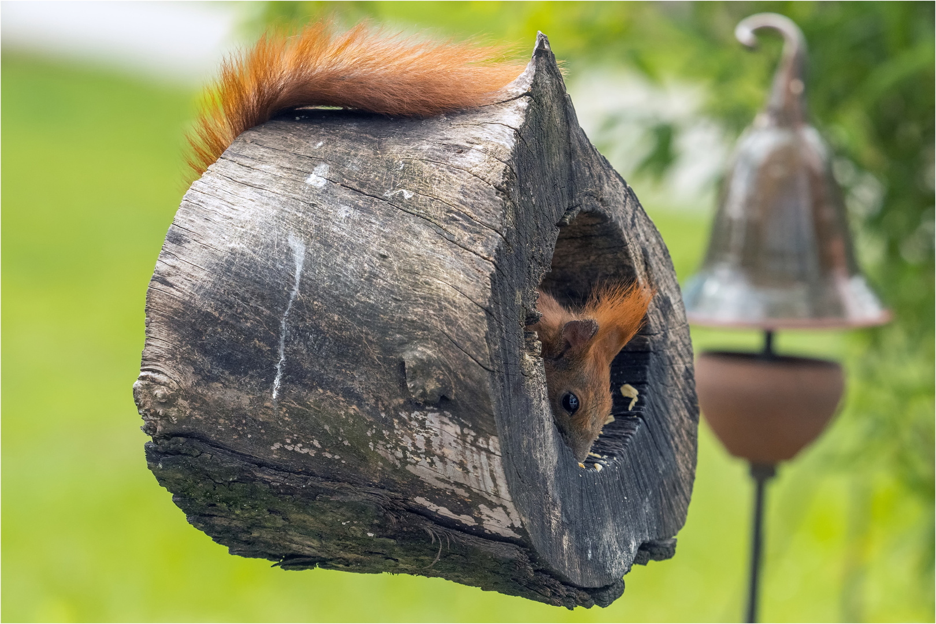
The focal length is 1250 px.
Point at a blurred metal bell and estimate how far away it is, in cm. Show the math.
Position in the image: (780, 221)
Edges: (777, 16), (783, 325)
Size in the image = √((783 - 777)² + (325 - 16)²) = 309 px
Real size ≈ 19.2 cm
Depth = focal length · real size / size in the image = 1250 · 19.2 / 309 = 77.7 cm
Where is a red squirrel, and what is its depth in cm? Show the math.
Position in the image: (420, 93)
Edges: (263, 36), (615, 355)
Size in the image = √((615 - 263)² + (355 - 36)²) = 475 px
Real size ≈ 19.2 cm
Depth = focal length · real size / size in the image = 1250 · 19.2 / 475 = 50.5 cm
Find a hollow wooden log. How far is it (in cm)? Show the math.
Position in the image: (415, 353)
Edges: (162, 255), (691, 460)
Size in the image = √((691 - 162)² + (460 - 255)²) = 567 px
Real size ≈ 20.9 cm
Depth = focal length · real size / size in the image = 1250 · 20.9 / 567 = 46.1 cm
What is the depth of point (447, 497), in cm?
44.7
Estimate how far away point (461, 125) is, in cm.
47.7
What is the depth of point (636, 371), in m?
0.56
